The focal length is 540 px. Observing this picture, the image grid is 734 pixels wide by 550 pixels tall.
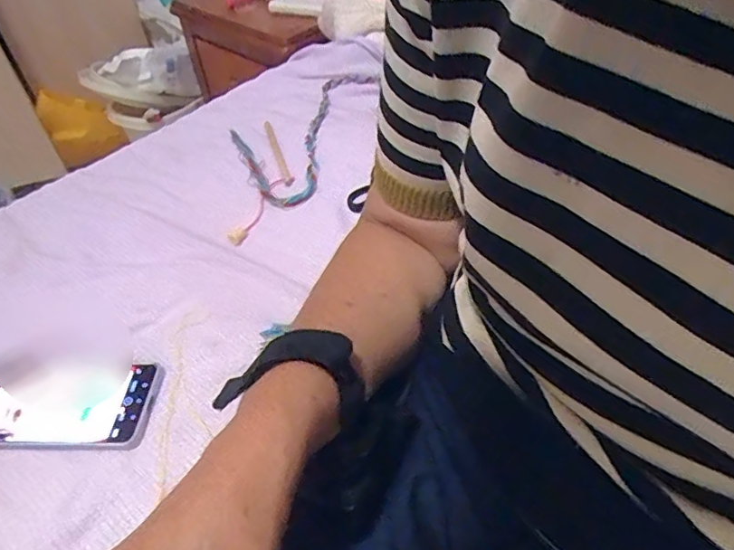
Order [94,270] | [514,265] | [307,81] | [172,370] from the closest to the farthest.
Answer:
[514,265], [172,370], [94,270], [307,81]

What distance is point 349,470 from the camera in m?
0.259

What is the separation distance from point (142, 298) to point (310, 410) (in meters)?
0.349

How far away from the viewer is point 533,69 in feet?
0.609

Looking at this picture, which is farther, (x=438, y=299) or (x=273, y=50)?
(x=273, y=50)

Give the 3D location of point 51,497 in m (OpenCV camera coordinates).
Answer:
(-0.225, 0.158, 0.380)

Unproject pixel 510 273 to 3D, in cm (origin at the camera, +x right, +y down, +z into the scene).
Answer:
(5.5, -0.1, 20.8)

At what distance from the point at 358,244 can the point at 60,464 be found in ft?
0.931

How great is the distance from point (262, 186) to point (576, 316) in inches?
19.97

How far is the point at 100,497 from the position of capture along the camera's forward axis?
1.249 ft

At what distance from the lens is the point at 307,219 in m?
0.598

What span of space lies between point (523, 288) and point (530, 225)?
2.4cm

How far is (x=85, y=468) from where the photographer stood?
398 mm

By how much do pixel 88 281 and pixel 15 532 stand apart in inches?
9.66

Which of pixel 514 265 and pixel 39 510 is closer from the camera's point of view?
pixel 514 265

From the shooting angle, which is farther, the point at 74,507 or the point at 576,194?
the point at 74,507

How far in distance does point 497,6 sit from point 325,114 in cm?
52.9

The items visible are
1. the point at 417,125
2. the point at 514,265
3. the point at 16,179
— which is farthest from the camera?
the point at 16,179

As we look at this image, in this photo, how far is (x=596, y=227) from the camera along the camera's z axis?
7.24 inches

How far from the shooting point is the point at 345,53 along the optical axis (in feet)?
2.770

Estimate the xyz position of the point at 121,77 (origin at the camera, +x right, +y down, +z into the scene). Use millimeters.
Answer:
(-622, -502, 1357)

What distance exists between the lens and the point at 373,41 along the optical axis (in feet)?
2.707

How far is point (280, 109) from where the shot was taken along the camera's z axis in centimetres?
78.0
